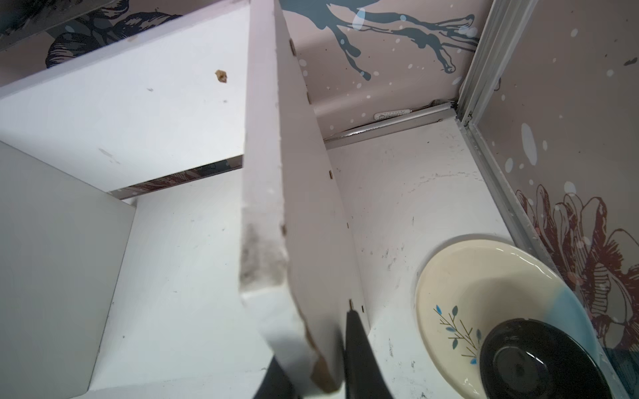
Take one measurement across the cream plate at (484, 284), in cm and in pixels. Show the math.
True size ≈ 20.8 cm
Opposite edges: (421, 335), (570, 290)
Size in pixels = √((570 - 421)² + (335 - 290)²) = 156 px
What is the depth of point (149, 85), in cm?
13.2
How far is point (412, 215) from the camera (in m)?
0.41
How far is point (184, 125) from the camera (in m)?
0.15
